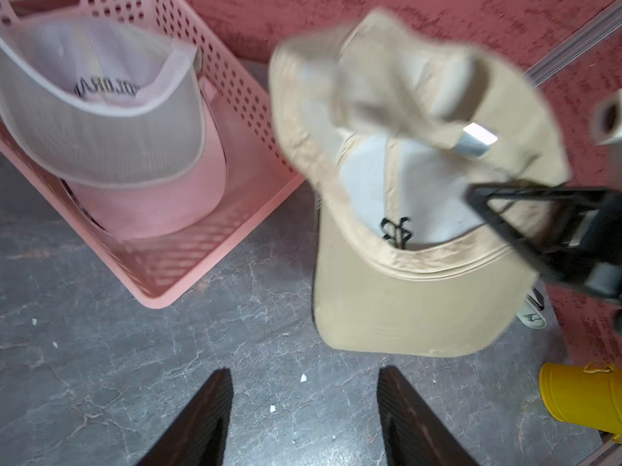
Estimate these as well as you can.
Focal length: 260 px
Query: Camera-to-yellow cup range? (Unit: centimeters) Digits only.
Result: 43.9
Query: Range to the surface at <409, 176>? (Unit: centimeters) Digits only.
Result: 24.7
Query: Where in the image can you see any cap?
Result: <400, 290>
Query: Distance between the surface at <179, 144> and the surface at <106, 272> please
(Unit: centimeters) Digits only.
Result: 15.9
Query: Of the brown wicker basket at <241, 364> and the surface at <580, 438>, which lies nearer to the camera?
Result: not found
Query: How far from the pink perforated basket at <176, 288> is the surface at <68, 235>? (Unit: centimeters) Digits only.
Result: 15.7
